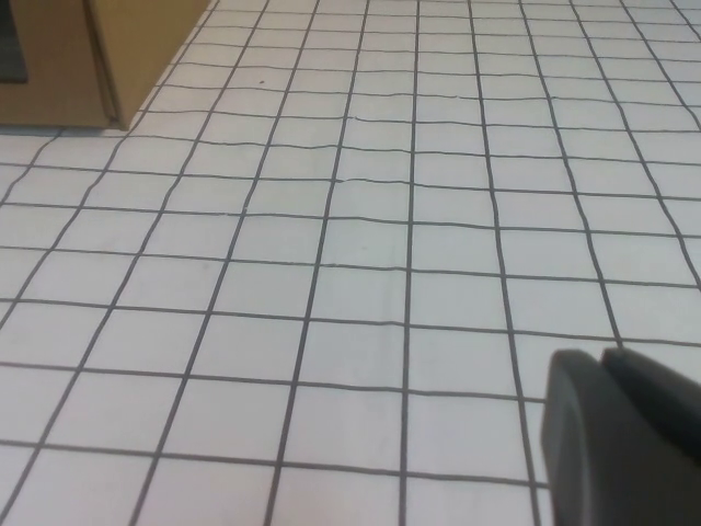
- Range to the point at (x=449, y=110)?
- Roughly 46.5 centimeters.
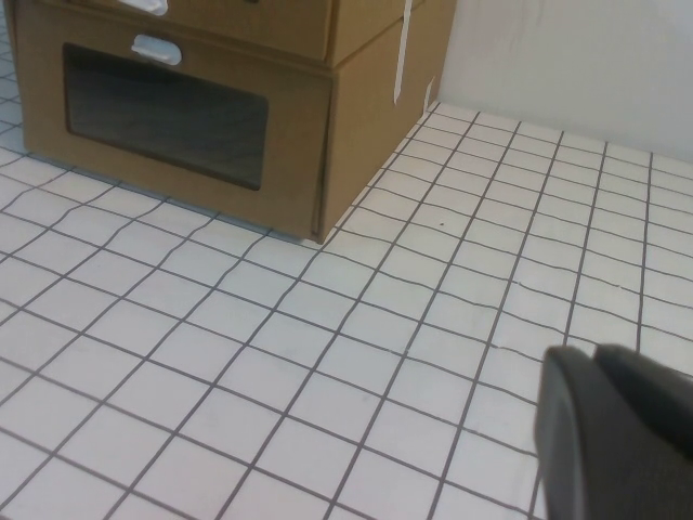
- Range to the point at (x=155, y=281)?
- Roughly 45.6 centimeters.
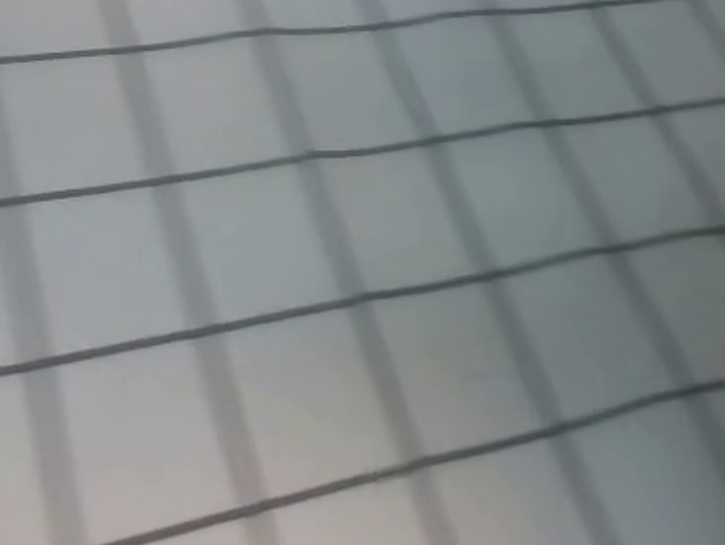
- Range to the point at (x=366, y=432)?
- Roughly 28.4 centimeters.
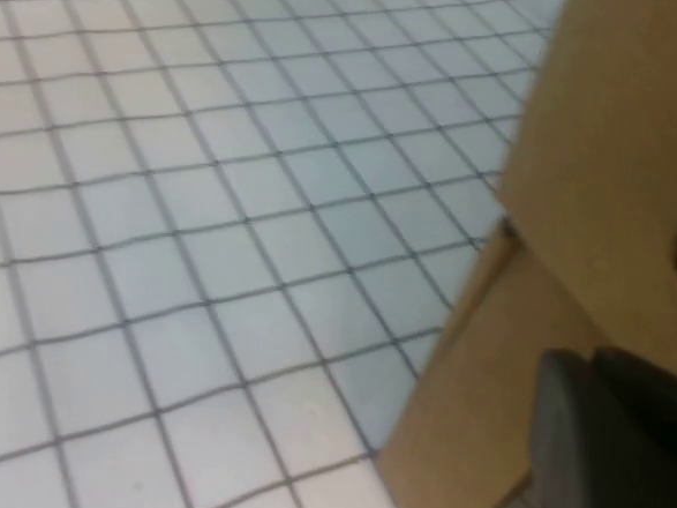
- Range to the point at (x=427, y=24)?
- Roughly 57.6 centimeters.
